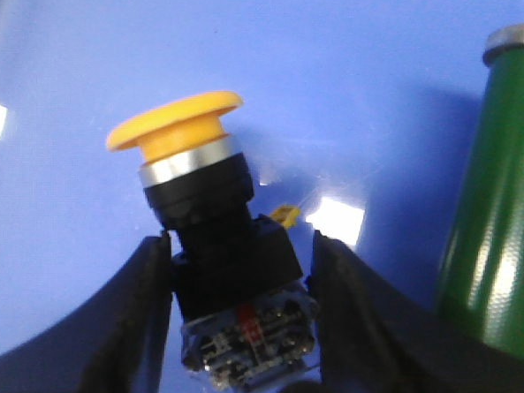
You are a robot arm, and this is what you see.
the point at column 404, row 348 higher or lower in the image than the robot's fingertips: lower
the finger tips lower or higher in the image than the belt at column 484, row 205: lower
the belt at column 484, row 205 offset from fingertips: right 6 centimeters, up 3 centimeters, back 0 centimeters
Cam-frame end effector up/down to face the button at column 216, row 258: up
